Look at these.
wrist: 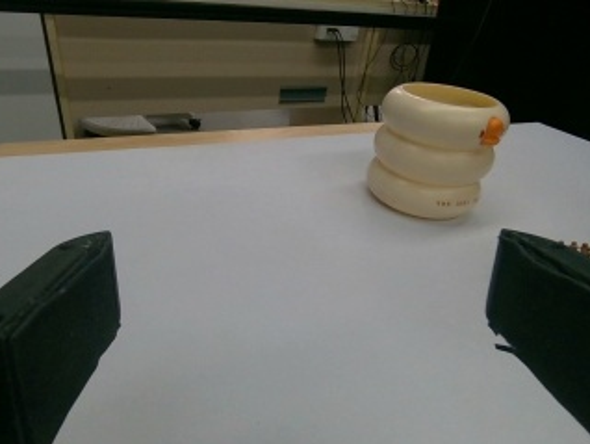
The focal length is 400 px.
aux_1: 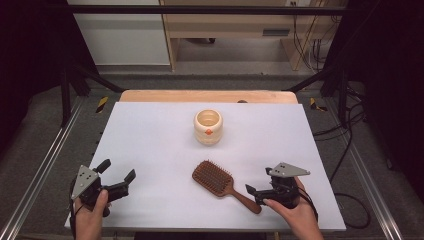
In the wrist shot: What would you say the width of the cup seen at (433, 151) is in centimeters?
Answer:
Probably around 9.6 centimeters.
